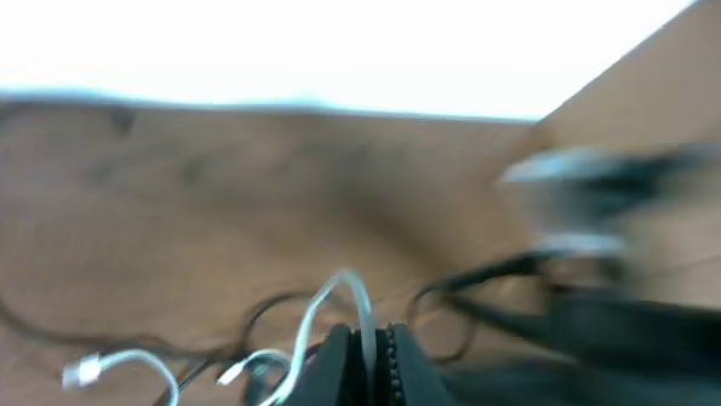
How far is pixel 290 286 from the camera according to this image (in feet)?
1.54

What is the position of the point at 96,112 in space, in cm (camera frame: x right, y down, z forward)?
(-30.4, -10.4, 45.8)

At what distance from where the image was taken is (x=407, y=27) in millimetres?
514

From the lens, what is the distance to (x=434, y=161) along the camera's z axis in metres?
0.71

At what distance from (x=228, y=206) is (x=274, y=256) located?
0.08 metres

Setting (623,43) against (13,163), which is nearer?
(13,163)

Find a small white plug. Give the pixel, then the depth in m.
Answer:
(83, 375), 0.342 m

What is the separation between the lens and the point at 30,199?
0.39 metres

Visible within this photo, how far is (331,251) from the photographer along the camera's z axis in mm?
519

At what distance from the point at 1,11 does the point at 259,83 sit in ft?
0.80

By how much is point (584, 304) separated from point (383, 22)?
426 mm

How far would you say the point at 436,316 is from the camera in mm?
548

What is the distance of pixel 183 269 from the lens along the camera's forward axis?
0.42 m

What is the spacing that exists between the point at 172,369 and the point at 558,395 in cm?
34.9

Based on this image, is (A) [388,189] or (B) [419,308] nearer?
(B) [419,308]

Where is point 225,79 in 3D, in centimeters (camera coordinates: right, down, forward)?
(-16.6, -15.3, 49.1)

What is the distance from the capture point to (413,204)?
2.074 ft

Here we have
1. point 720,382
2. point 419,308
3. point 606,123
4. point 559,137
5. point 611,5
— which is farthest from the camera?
point 559,137
